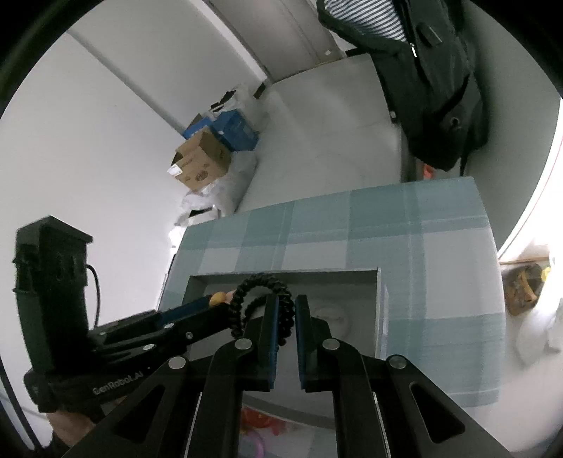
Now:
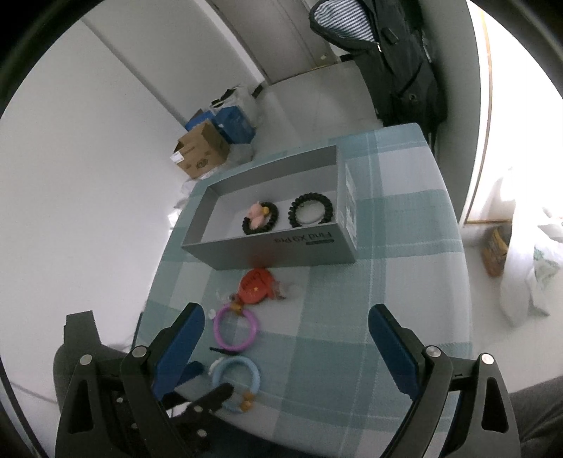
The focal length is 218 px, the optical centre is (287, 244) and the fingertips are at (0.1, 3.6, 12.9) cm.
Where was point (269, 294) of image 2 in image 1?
[275, 429]
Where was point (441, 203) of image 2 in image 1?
[494, 336]
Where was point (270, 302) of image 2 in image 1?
[277, 436]
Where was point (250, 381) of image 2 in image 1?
out of view
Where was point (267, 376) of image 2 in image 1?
out of view
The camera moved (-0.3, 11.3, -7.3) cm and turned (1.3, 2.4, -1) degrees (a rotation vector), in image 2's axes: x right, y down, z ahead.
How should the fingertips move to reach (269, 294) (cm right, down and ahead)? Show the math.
Same point in image 1: (275, 429)
Lens distortion: too large to triangulate
Depth ~ 20.6 cm
Right of the camera = (x - centre x) * depth / focal length = (269 - 287) * 20.6 / 218 = -1.7 cm
Down from the camera = (y - centre y) * depth / focal length = (294 - 244) * 20.6 / 218 = 4.7 cm
Offset = (right, down, depth) - fingertips = (-1.7, 4.7, 20.6) - (0.1, 3.6, 12.9) = (-1.8, 1.1, 7.7) cm
If I closed now, would that point be between the fingertips? no
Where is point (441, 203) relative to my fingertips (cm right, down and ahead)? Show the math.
Same point in image 1: (494, 336)
Lens distortion: too large to triangulate
Depth ~ 17.1 cm
Right of the camera ~ 15.1 cm
Down from the camera ~ -4.0 cm
Offset = (right, down, depth) - fingertips = (15.1, -4.0, 17.1) - (0.1, 3.6, 12.9) = (15.0, -7.6, 4.2) cm
If I closed now, would that point be between the fingertips? no
